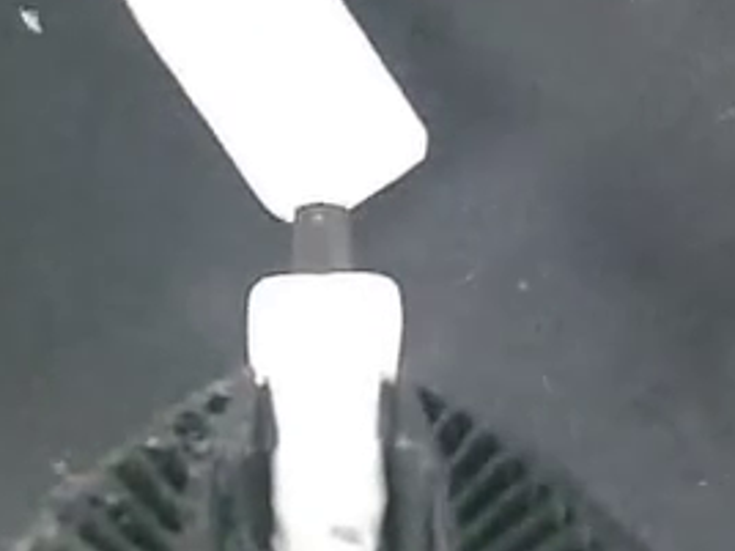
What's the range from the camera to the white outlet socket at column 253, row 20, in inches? The white outlet socket at column 253, row 20 sits about 5.5 inches away.
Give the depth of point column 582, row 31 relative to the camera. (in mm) Depth: 182 millimetres.
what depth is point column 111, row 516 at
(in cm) Looks like 10.5 centimetres.
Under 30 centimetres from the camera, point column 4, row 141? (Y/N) Y
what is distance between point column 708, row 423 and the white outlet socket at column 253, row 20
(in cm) Just about 11.3 centimetres.
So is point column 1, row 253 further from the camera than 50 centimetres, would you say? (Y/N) N
